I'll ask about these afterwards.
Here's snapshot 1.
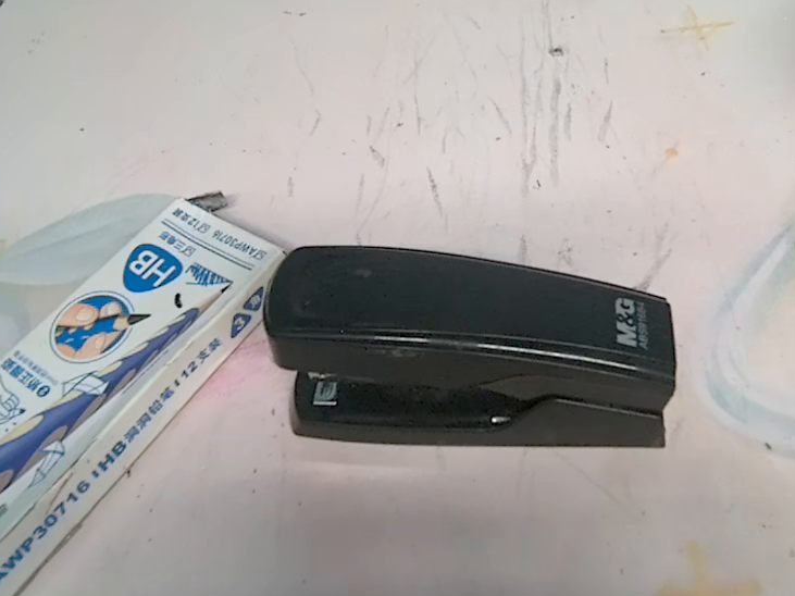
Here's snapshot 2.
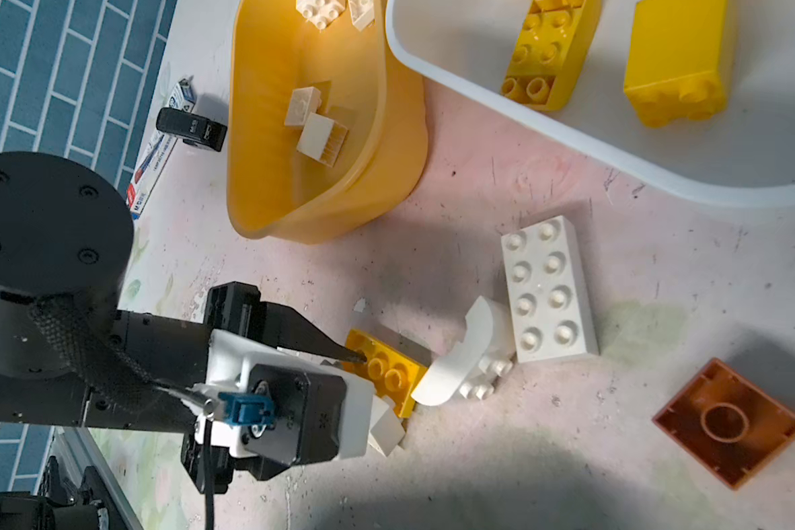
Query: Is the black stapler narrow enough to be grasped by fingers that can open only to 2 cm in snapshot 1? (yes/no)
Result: no
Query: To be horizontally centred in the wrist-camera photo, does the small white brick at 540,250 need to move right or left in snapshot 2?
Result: left
